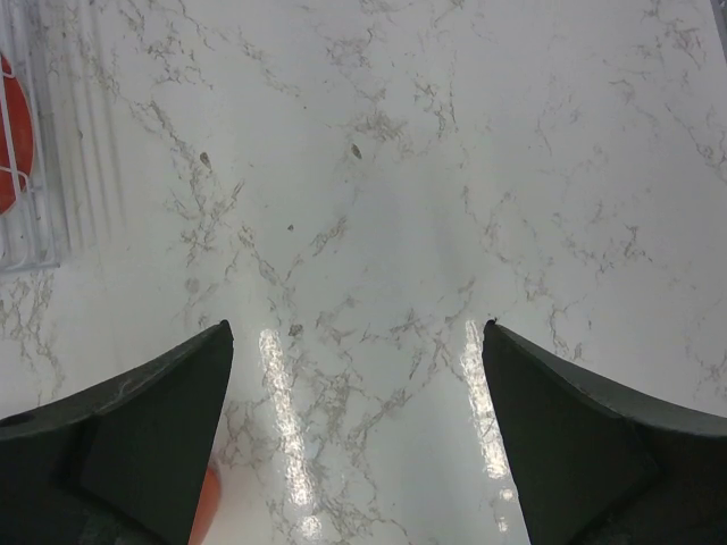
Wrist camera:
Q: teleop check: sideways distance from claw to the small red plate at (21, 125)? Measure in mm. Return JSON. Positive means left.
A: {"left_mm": 288}
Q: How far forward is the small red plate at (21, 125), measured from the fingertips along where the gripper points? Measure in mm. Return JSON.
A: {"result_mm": 262}
